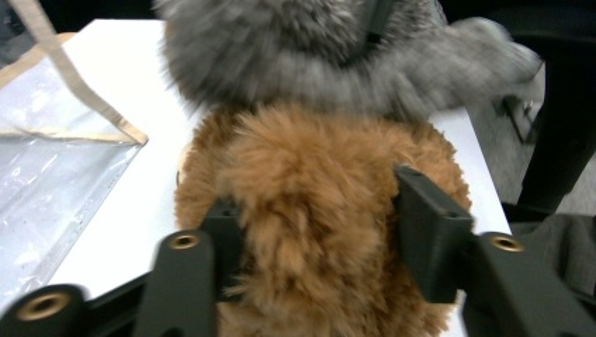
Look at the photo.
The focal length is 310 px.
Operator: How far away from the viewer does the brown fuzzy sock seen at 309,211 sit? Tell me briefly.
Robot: Depth: 8.3 cm.
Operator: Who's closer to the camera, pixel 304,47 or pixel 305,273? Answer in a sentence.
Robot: Pixel 305,273 is closest.
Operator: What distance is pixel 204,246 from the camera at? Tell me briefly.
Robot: Roughly 6.5 cm.
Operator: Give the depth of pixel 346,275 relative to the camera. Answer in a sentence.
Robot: That's 8.2 cm.
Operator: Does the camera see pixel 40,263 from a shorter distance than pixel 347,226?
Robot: no
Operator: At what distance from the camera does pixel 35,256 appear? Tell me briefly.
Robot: 20.4 cm, roughly.
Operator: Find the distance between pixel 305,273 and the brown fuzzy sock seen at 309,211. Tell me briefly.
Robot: About 1.6 cm, straight-line.
